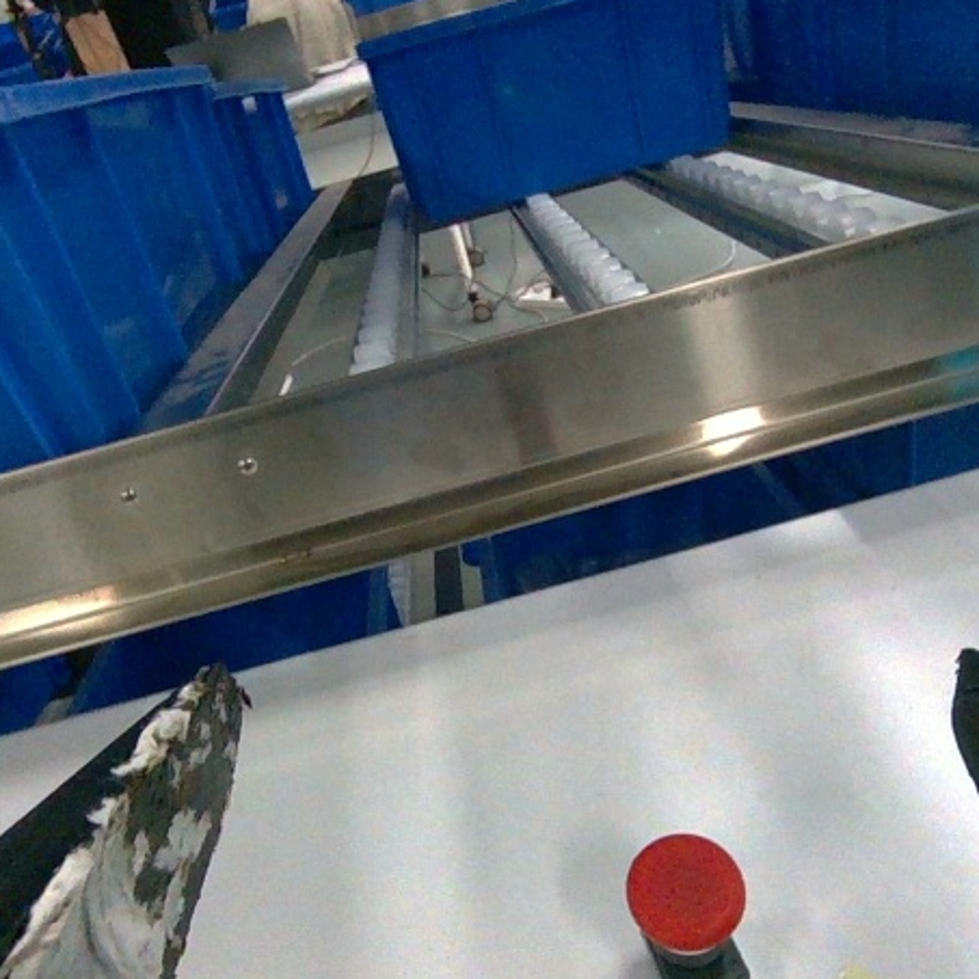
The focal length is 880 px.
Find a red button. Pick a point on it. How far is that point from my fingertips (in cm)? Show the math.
Where the fingertips would meet: pixel (603, 688), depth ~ 10.0 cm
Red button: pixel (686, 900), depth ~ 27.7 cm
Forward = object depth - fingertip depth = 27.7 - 10.0 = 17.7 cm
Right of the fingertips ~ 4.2 cm
Down from the fingertips ~ 10.8 cm
Straight-line distance = sqrt(forward**2 + right**2 + down**2) = sqrt(17.7**2 + 4.2**2 + 10.8**2) = 21.2 cm
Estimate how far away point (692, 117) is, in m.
0.849
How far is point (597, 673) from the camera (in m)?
0.459
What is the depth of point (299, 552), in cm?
43.4
